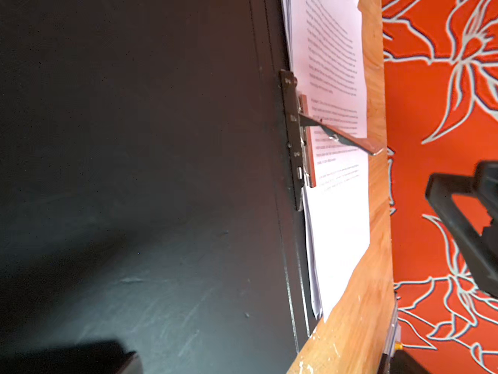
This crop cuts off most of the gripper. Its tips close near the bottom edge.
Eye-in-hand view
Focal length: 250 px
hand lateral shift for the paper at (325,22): Right: 6.4 cm.
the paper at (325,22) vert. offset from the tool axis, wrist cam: Up: 13.7 cm.
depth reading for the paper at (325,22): 25.1 cm.
